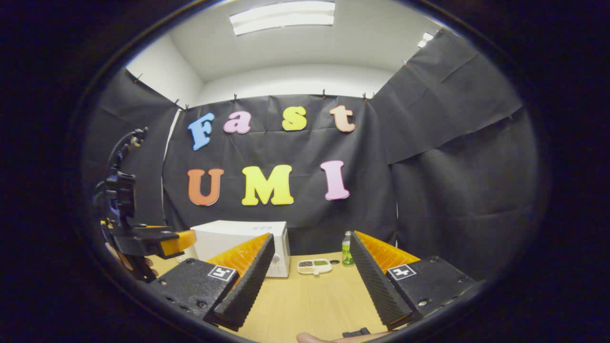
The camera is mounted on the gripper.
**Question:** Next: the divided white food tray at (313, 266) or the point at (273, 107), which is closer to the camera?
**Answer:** the divided white food tray at (313, 266)

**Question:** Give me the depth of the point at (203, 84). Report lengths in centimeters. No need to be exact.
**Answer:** about 162cm

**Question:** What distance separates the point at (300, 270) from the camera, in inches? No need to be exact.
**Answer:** about 23in

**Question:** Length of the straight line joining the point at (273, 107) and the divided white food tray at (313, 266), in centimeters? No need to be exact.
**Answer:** about 131cm

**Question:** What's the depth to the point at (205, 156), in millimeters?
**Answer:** about 987mm

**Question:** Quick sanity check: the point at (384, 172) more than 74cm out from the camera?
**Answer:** yes

